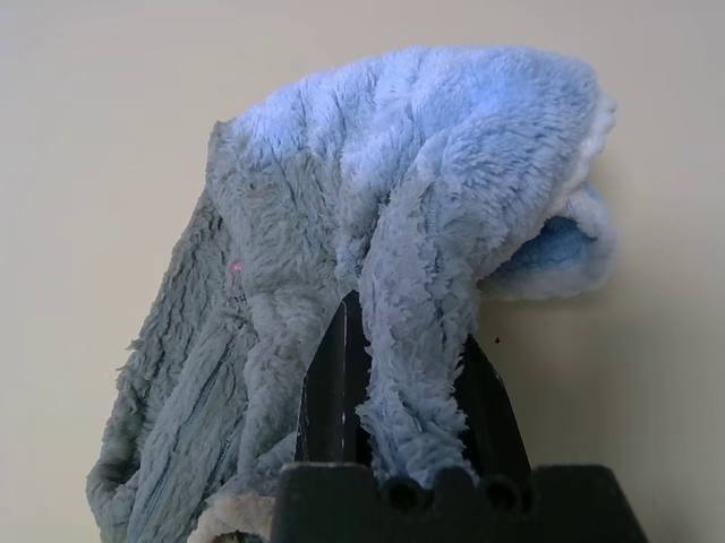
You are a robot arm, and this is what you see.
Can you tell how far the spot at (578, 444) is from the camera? Depth: 12.9 cm.
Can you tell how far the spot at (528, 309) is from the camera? Depth: 14.5 cm.
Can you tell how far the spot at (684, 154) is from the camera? Depth: 15.2 cm.
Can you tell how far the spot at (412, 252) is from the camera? Depth: 10.1 cm.
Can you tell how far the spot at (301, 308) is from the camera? Depth: 12.9 cm.
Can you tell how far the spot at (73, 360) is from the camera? Depth: 16.3 cm.
